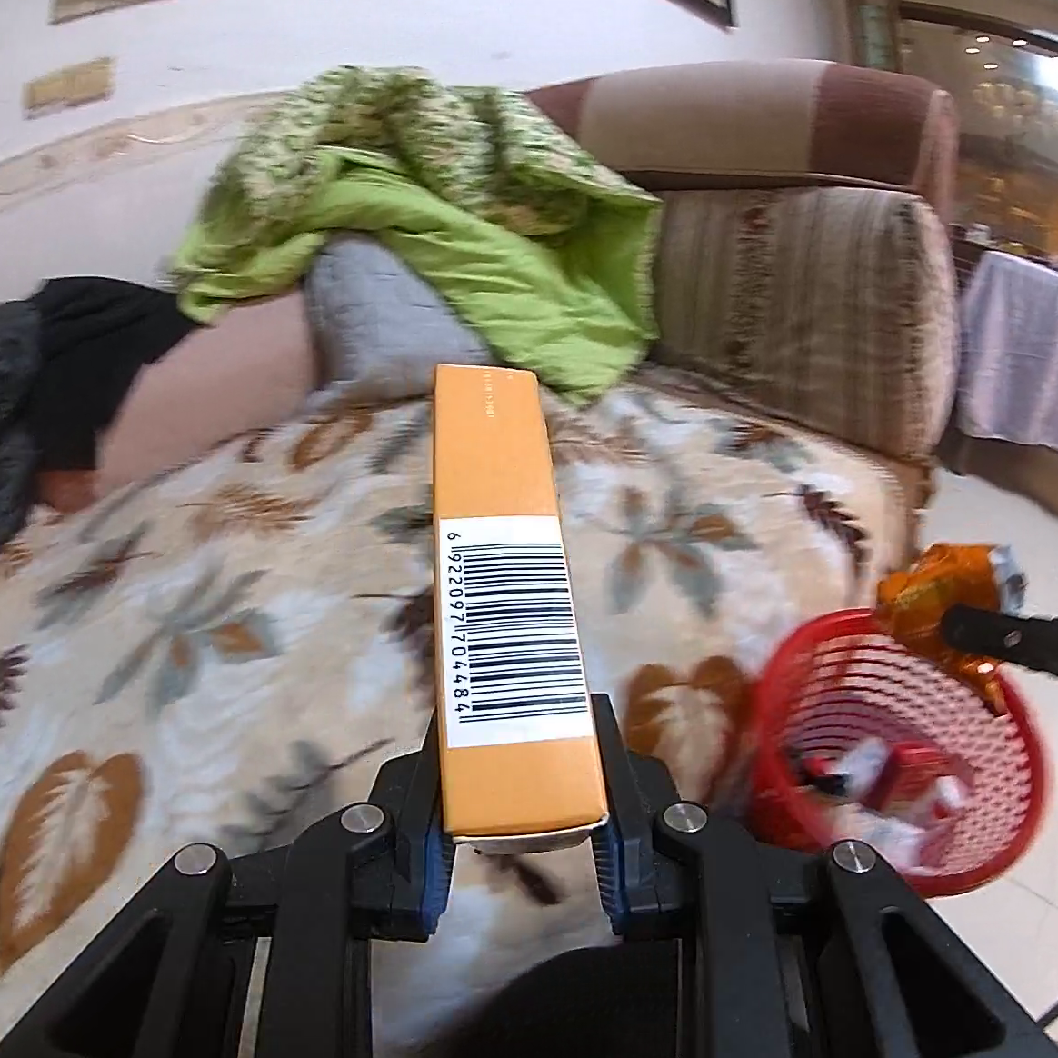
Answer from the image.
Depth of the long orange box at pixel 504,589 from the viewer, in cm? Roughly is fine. About 10 centimetres.
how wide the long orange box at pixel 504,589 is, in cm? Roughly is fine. About 2 centimetres.
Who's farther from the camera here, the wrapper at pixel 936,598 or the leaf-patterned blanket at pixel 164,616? The leaf-patterned blanket.
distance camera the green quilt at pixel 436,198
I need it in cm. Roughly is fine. About 72 centimetres.
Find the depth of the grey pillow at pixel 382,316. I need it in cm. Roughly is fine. About 69 centimetres.
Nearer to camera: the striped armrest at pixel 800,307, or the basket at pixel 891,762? The basket.
